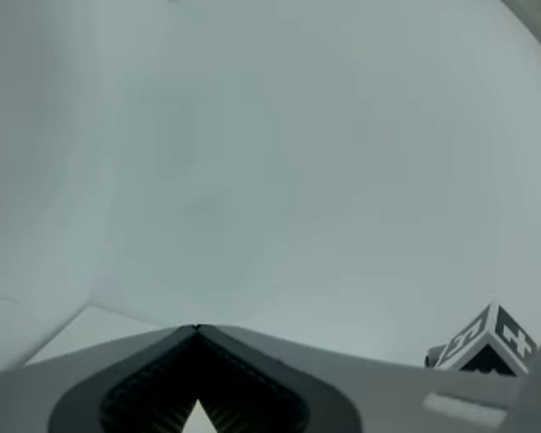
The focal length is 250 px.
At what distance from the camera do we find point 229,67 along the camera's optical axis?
0.560 meters

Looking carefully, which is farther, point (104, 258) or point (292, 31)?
point (292, 31)

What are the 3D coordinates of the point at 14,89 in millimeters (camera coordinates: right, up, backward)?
(-241, 127, -152)

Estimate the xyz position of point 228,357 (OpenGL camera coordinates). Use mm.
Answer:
(-14, -53, -88)

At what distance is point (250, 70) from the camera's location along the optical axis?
0.574 metres

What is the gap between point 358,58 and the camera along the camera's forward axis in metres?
0.660

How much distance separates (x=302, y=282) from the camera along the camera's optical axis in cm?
61.1

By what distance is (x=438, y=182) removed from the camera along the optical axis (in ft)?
2.396

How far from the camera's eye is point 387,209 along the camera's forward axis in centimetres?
67.6

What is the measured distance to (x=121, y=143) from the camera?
481 millimetres

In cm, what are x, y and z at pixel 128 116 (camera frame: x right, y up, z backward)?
(-30.9, 22.7, -48.4)

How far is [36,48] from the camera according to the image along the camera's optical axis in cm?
16.2

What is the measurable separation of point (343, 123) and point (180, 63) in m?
0.429

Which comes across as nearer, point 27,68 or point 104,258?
point 27,68

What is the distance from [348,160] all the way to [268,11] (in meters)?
0.455

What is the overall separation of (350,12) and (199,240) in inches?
31.11

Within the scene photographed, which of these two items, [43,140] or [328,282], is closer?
[43,140]

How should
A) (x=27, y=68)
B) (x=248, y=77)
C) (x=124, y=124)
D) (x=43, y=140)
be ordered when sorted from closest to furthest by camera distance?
(x=27, y=68) → (x=43, y=140) → (x=124, y=124) → (x=248, y=77)

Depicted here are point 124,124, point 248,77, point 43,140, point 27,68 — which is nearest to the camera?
point 27,68

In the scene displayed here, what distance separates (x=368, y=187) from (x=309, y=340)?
40.6 centimetres

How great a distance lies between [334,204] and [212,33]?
525mm

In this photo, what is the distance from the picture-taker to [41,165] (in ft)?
0.753

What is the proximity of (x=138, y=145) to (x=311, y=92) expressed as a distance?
0.441 metres
